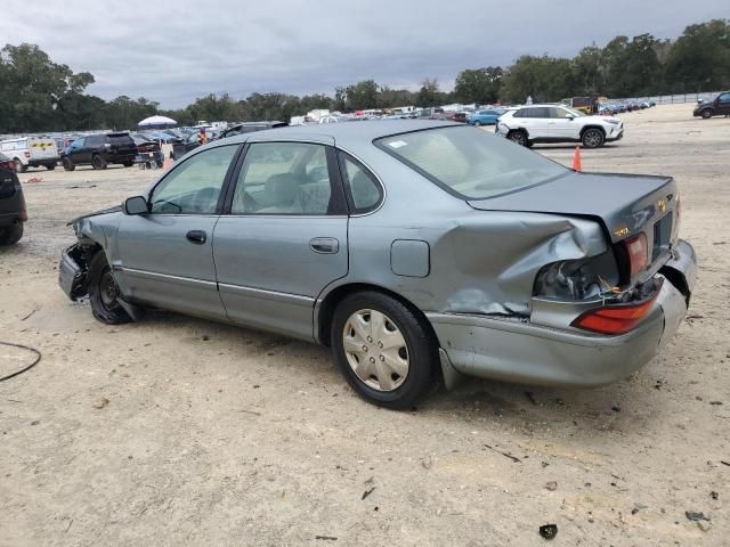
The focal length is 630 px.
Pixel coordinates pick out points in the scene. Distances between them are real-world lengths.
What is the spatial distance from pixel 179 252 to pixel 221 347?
797 mm

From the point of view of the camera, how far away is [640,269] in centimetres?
297

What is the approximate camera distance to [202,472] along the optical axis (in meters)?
3.04

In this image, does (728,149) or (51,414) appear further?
(728,149)

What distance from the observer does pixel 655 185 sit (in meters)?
3.35

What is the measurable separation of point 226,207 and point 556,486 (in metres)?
2.62

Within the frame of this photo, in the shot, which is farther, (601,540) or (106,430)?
(106,430)

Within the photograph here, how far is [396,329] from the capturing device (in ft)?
10.8

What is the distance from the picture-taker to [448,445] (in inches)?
123

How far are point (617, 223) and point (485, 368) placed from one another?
91 centimetres

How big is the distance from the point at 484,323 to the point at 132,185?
1705 centimetres

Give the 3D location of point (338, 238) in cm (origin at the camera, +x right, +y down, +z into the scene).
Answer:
(-15, -19, 344)

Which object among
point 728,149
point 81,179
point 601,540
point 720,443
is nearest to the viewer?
point 601,540

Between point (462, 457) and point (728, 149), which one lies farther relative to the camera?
point (728, 149)

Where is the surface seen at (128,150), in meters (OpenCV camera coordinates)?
(-10.26, -5.31, 27.14)

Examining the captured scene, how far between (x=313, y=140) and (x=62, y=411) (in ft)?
7.34

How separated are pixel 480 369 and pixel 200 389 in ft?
6.17

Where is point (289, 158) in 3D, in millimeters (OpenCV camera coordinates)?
(-481, -727, 3971)

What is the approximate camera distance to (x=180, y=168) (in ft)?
15.1

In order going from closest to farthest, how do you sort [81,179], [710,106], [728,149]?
[728,149]
[81,179]
[710,106]

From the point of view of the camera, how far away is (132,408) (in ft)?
12.4

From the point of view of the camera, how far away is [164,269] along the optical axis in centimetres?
454

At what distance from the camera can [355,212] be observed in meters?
3.42
